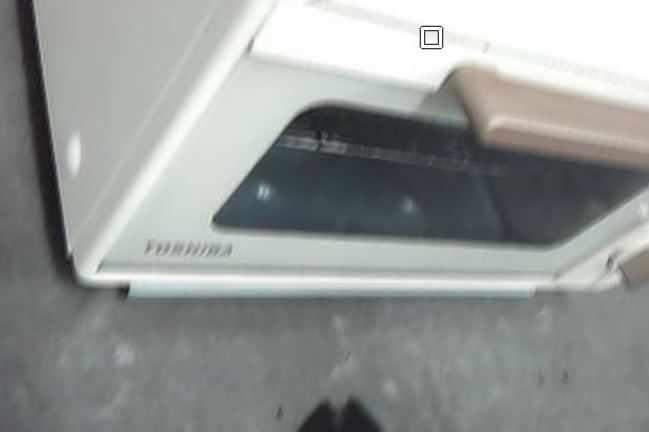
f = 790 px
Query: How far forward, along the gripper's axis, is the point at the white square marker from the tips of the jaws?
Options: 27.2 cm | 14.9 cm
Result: 14.9 cm
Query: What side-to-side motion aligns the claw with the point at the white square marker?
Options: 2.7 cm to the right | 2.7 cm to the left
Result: 2.7 cm to the right
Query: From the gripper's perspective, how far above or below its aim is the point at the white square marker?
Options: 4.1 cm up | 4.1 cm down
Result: 4.1 cm up
